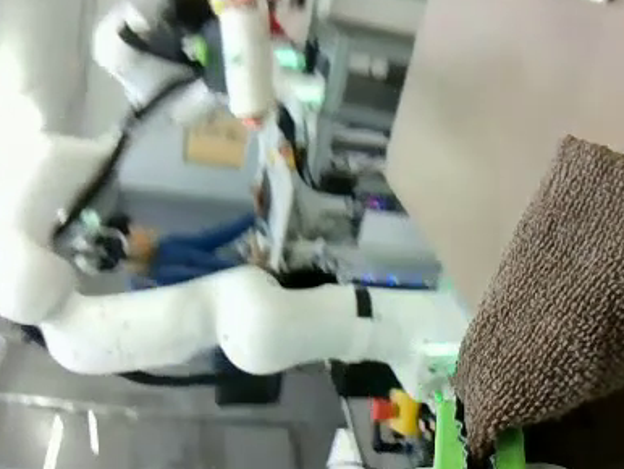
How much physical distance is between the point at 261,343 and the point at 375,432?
437 mm

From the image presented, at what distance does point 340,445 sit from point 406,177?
544 millimetres

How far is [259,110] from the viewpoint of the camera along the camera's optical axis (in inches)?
21.47

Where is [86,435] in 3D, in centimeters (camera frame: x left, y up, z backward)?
(137.9, -118.9, -325.0)

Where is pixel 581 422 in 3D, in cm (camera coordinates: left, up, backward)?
(-6.4, -4.5, -12.6)

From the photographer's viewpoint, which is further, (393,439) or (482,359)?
(393,439)

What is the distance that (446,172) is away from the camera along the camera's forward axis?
0.718 meters

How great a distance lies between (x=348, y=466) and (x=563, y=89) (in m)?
0.791

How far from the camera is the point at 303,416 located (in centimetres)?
377.7

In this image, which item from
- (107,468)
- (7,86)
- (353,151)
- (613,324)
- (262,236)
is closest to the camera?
(613,324)

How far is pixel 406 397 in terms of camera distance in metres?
0.962

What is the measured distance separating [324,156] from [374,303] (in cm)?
142.0

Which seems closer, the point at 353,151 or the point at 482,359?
the point at 482,359

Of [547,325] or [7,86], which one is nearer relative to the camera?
[547,325]

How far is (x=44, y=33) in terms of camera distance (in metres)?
3.954

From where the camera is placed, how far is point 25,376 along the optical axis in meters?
3.446

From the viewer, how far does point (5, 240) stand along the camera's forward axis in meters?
0.746

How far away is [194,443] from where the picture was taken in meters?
3.443

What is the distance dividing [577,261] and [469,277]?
0.534m

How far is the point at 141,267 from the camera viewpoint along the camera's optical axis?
2577 millimetres

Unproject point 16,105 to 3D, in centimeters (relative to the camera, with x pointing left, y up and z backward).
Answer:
(205.2, 90.1, -369.6)

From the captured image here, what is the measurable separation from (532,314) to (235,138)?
10.045 feet

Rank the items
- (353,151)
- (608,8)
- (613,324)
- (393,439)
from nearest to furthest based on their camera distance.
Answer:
(613,324) → (608,8) → (393,439) → (353,151)
